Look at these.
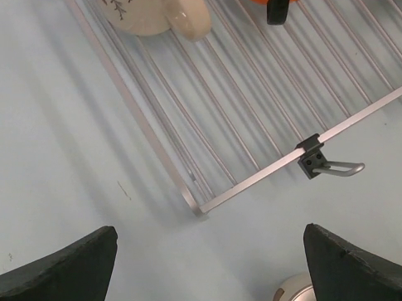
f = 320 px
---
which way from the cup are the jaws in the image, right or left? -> Right.
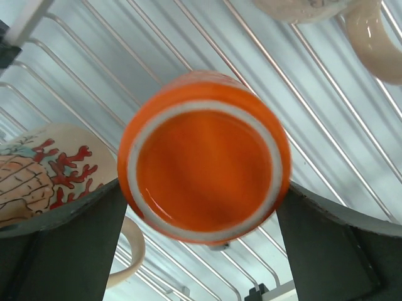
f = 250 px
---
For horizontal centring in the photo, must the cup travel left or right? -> Left.
